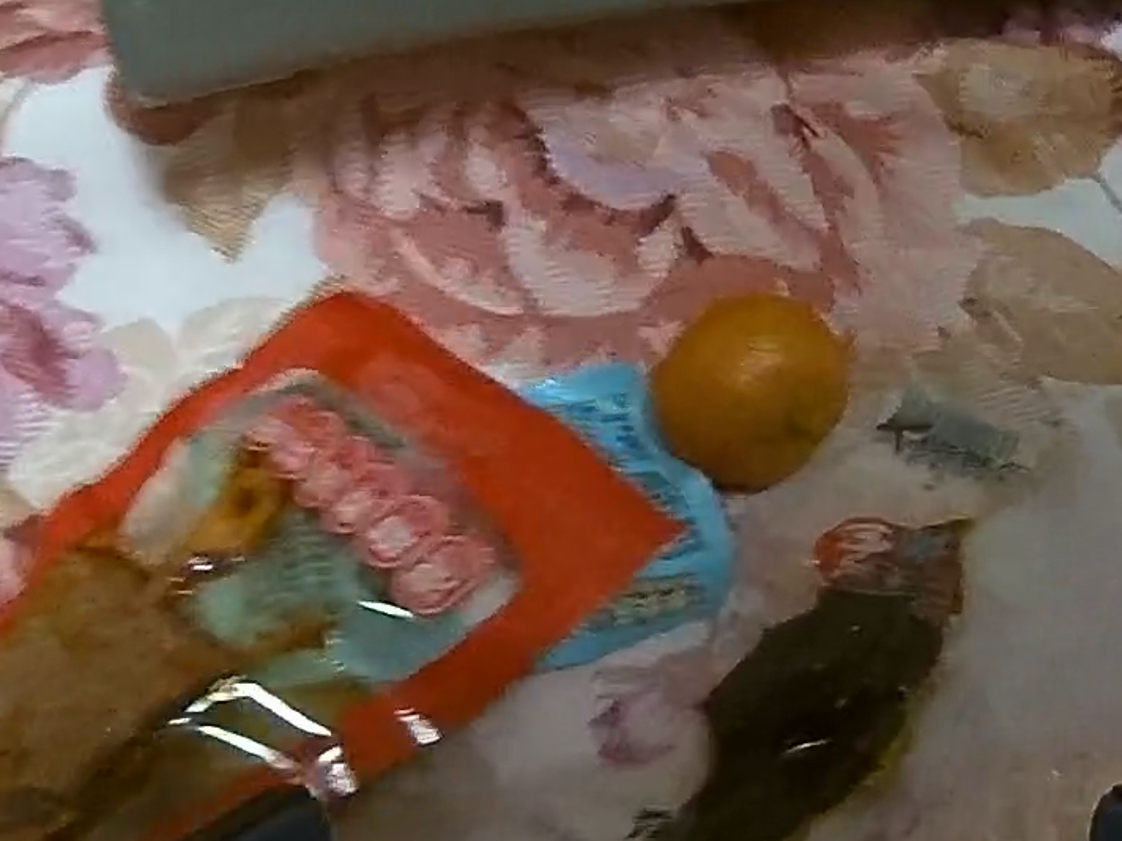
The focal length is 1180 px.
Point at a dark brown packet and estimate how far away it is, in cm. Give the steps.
Position in the image: (824, 701)
Edges: (748, 652), (890, 754)
Size in pixels = sqrt((890 - 748)^2 + (754 - 652)^2) = 175 px
Real size ≈ 2.9 cm
Depth = focal length * real size / size in pixels = 1180 * 2.9 / 175 = 19.6 cm
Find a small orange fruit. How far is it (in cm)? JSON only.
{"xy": [750, 386], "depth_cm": 20.9}
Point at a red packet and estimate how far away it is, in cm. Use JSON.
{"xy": [257, 563], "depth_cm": 16.0}
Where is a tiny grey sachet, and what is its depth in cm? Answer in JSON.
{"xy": [947, 435], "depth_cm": 23.3}
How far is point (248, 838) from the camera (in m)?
0.114
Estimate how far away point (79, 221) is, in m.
0.221
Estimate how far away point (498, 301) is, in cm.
24.2
